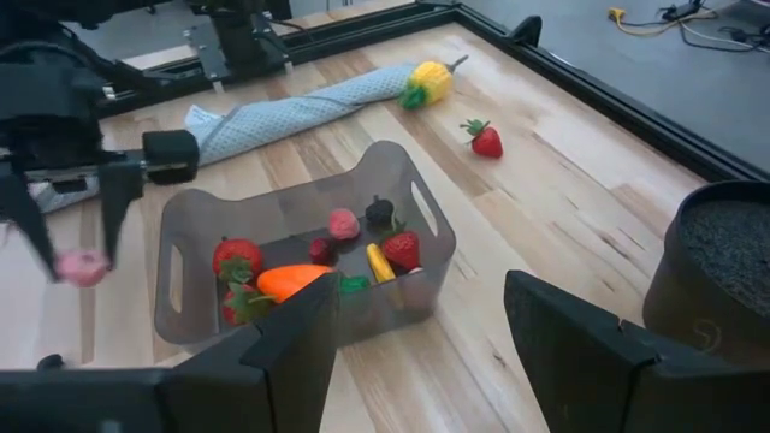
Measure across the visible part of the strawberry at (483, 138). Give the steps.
True span ≈ 4.6 cm
Edge pixels: (474, 121), (494, 158)
Apparent span = √((494 − 474)² + (158 − 121)²) = 42 px
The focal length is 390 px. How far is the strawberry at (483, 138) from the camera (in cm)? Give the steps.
Distance = focal length × true span / apparent span = 390 × 4.6 / 42 = 42.7 cm
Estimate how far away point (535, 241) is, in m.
0.36
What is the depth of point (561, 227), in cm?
36.5
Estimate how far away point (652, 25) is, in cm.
257.4
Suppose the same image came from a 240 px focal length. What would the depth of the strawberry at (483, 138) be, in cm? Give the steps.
Distance = focal length × true span / apparent span = 240 × 4.6 / 42 = 26.3 cm
